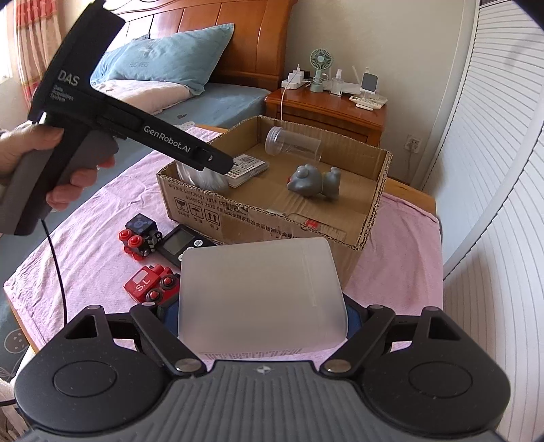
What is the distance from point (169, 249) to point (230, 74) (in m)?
1.106

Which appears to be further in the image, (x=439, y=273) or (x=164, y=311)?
(x=439, y=273)

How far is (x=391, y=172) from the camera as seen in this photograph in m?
1.279

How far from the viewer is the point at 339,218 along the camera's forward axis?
326mm

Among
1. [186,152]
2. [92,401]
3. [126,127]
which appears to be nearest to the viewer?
[92,401]

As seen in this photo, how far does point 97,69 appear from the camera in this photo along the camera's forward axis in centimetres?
125.6

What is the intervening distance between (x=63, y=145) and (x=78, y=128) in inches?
0.65

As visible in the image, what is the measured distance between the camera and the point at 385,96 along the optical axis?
1017mm

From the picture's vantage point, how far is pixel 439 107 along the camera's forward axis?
2.973 feet

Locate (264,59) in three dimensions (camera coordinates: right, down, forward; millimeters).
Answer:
(2, -798, 965)

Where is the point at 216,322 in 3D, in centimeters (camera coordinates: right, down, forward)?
(-1.9, 3.7, 9.9)

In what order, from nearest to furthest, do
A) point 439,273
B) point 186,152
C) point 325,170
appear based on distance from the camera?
point 186,152
point 439,273
point 325,170

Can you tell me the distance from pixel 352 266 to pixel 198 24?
1.400 metres

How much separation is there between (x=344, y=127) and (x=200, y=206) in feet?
2.565

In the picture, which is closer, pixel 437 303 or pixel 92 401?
pixel 92 401

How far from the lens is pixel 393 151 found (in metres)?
1.192

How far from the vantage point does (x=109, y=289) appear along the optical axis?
262 millimetres

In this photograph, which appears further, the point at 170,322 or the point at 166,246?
the point at 166,246

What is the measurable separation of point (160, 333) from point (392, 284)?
0.285m

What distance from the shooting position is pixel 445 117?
2.957ft

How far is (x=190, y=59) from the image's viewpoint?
34.86 inches

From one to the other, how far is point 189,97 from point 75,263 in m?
0.892

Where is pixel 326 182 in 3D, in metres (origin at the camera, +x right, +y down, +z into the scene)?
(0.084, -0.069, 0.330)
